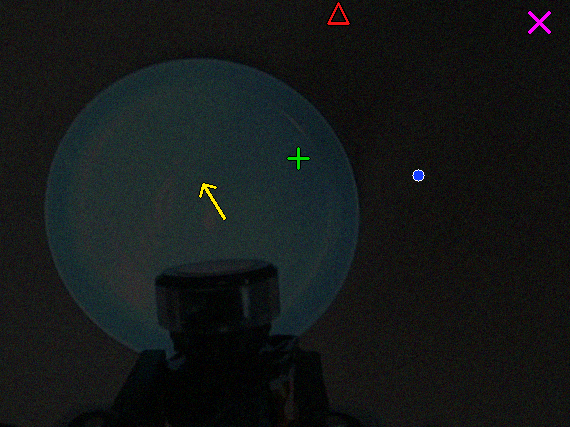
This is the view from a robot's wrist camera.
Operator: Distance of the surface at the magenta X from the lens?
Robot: approximately 31.9 centimeters
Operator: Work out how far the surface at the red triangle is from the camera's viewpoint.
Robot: approximately 31.0 centimeters
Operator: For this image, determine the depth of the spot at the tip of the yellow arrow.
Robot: approximately 31.8 centimeters
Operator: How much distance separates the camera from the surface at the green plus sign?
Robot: approximately 31.8 centimeters
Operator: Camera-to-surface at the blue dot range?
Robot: approximately 33.3 centimeters
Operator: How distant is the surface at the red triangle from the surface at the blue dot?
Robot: approximately 10.9 centimeters
